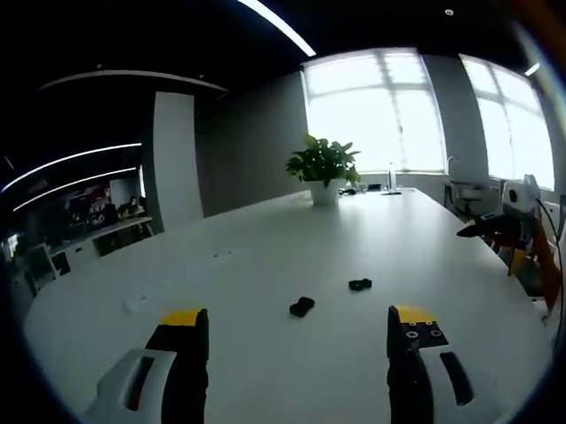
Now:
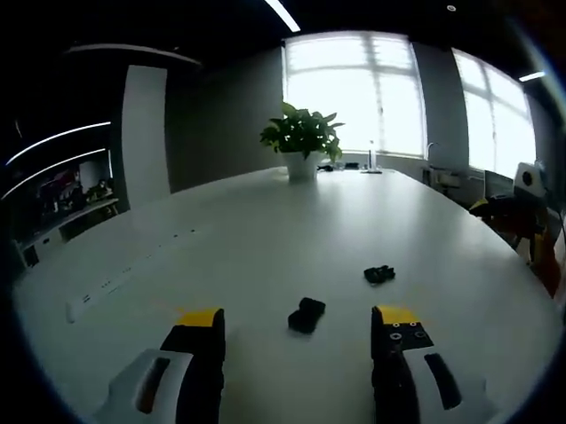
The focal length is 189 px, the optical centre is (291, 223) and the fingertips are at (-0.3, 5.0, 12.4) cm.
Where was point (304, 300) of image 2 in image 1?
[301, 298]
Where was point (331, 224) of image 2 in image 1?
[353, 247]
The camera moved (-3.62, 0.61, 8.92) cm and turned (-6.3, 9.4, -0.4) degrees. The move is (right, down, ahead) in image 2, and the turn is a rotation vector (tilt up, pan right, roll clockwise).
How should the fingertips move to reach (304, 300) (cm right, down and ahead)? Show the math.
Match in image 1: (301, 298)
Lens distortion: small
Corrected for the turn = (301, 298) rotated by (6.3, -9.4, 0.4) degrees = (270, 275)
Disparity in x = 270 - 304 = -34 px
Pixels from centre = 270 - 291 = -21 px
Depth = (focal length × move right - pixels from centre × move ahead) / disparity = (189 × (-3.62) - (-21) × 8.92) / (-34) = (-684.18 - (-187.32)) / (-34) = -496.86 / (-34) = 14.6 cm
Right of the camera ≈ 1.0 cm
Down from the camera ≈ 6.4 cm
Offset = (right, down, depth) - fingertips = (1.0, 6.4, 14.6) - (-0.3, 5.0, 12.4) = (1.3, 1.4, 2.2) cm
Between the fingers? no
